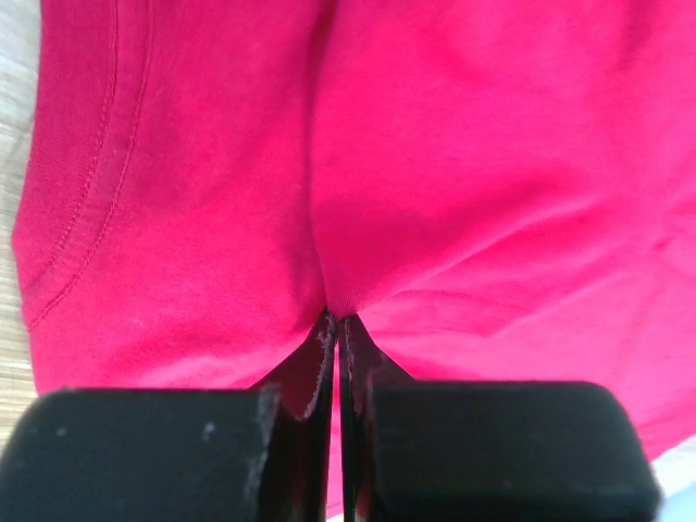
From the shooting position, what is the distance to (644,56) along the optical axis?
0.15 m

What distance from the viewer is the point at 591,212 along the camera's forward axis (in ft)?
0.59

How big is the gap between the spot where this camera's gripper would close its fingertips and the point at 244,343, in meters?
0.04

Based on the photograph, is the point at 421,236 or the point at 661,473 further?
the point at 661,473

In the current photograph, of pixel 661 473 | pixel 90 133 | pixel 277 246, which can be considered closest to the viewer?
pixel 90 133

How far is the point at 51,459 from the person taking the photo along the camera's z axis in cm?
3.0

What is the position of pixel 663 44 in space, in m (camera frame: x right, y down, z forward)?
(0.107, -0.075, 0.144)

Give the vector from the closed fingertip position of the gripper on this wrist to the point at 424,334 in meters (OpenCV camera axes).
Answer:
(0.039, 0.015, 0.052)

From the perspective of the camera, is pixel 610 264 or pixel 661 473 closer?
pixel 610 264

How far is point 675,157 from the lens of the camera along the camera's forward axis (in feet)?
0.58

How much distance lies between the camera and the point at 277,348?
170 millimetres

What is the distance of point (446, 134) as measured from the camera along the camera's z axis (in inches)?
5.64

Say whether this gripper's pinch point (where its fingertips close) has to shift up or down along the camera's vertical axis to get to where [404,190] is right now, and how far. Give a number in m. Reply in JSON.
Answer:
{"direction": "up", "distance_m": 0.044}

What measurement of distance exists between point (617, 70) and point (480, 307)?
0.11 meters

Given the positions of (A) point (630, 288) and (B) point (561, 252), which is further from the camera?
(A) point (630, 288)

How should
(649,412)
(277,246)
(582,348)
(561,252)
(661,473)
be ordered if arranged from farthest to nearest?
1. (661,473)
2. (649,412)
3. (582,348)
4. (561,252)
5. (277,246)

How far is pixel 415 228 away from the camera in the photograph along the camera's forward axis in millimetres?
158

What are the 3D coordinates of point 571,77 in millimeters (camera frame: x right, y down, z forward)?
(76, -63, 144)

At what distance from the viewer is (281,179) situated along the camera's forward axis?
13.9cm

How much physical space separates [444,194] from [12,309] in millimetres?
159

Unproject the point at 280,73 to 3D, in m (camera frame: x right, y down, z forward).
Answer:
(-0.019, -0.053, 0.120)

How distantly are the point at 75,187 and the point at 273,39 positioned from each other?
6.9cm

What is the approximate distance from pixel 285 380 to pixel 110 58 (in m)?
0.09

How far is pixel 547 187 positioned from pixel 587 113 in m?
0.03

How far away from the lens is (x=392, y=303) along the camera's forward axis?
184 millimetres

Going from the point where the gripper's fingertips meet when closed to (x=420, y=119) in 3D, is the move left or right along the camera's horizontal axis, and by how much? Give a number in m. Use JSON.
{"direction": "right", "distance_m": 0.026}

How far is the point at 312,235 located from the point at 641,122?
133mm
